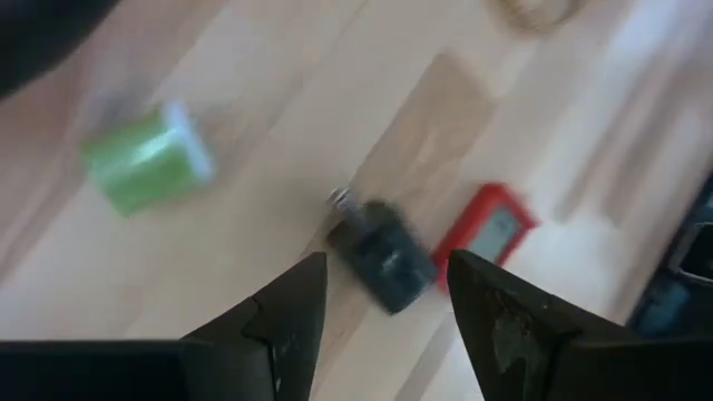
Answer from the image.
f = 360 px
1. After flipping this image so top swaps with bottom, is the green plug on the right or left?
left
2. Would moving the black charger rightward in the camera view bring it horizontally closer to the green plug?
no
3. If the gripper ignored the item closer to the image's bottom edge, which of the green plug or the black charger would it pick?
the green plug
